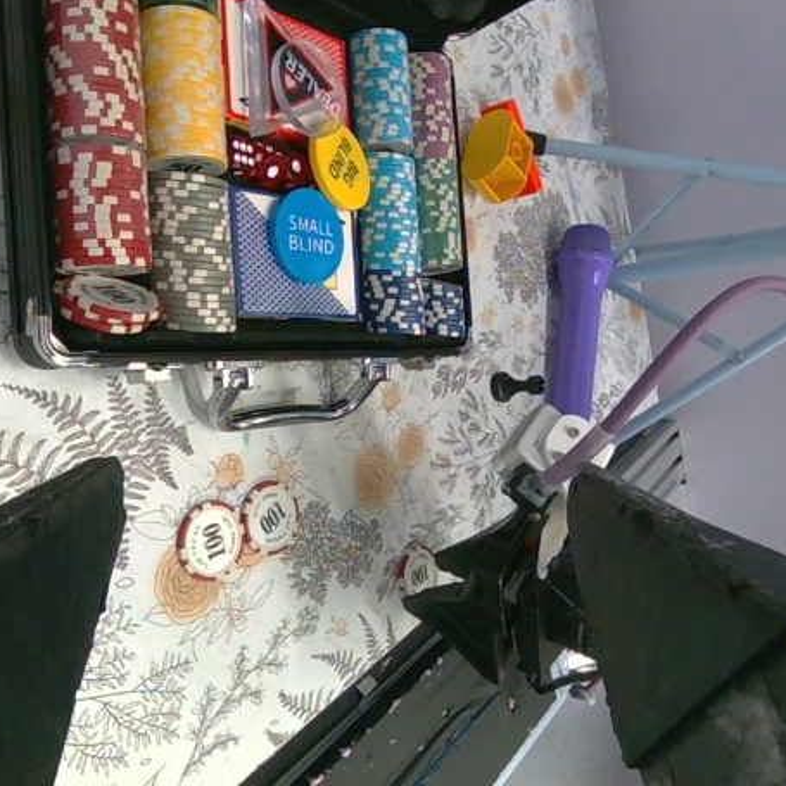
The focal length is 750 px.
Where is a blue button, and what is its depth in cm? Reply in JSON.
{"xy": [306, 234], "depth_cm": 39.0}
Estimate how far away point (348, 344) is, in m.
0.403
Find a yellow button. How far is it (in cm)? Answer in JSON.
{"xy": [337, 156], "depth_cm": 40.6}
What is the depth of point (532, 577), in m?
0.379
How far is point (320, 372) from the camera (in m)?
0.442
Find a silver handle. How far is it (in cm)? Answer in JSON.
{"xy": [209, 406], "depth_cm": 36.8}
